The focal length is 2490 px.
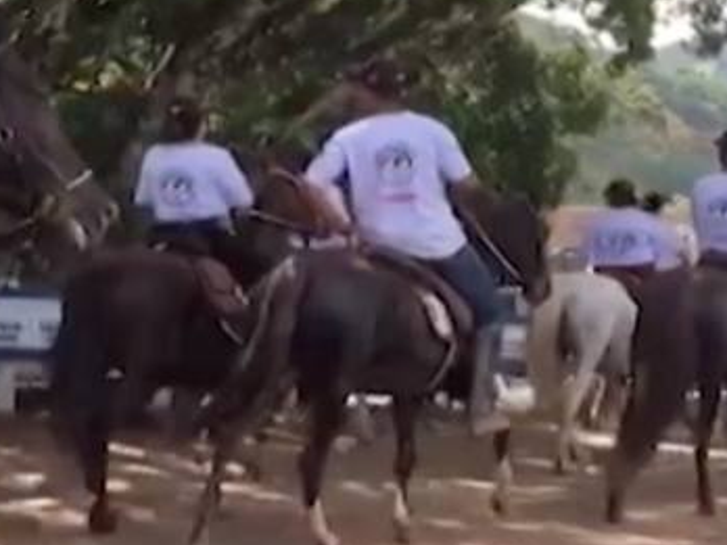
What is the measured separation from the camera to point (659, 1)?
27320 millimetres

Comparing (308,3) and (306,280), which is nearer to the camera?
(306,280)

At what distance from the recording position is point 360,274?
12503mm

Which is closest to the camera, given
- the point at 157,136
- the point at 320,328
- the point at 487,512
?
the point at 320,328

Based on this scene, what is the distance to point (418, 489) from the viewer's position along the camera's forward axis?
52.4 feet

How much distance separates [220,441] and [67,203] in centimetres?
451

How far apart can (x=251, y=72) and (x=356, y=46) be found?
184 centimetres

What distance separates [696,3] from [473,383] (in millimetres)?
14748

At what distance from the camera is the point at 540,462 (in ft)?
61.0

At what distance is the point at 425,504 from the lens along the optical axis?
49.8 ft

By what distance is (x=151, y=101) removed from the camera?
19.8 m

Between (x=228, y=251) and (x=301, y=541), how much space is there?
5.68ft

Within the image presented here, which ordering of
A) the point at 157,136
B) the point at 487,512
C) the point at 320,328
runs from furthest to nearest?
the point at 157,136, the point at 487,512, the point at 320,328

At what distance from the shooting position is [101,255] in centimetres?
1234

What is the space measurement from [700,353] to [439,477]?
271cm

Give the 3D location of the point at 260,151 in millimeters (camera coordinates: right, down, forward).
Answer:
(-765, -896, 18386)

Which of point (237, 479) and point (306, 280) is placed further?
point (237, 479)

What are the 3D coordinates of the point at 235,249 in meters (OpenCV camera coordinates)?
(-0.72, -0.13, 13.93)

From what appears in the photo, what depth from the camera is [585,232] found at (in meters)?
19.8

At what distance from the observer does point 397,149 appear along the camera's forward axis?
1272 centimetres

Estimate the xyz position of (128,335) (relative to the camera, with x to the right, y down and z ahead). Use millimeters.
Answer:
(-1210, 323, 12779)

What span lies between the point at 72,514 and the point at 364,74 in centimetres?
320
